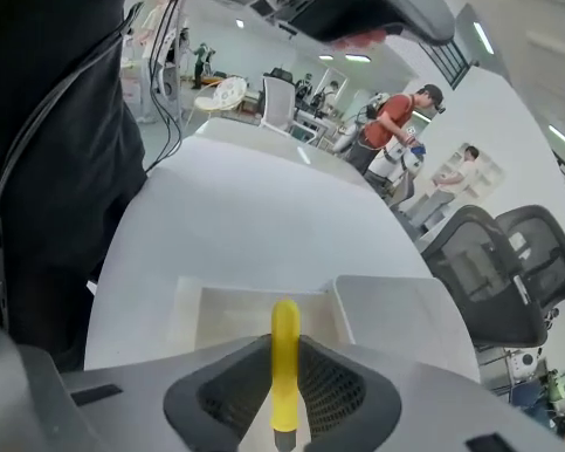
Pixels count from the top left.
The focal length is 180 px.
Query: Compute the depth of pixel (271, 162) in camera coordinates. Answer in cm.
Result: About 49.6 cm
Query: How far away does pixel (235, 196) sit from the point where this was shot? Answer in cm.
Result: About 32.5 cm
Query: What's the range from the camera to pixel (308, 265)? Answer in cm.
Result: About 26.7 cm
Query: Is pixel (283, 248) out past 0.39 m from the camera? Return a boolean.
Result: False
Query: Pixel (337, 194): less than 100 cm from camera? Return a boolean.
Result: True
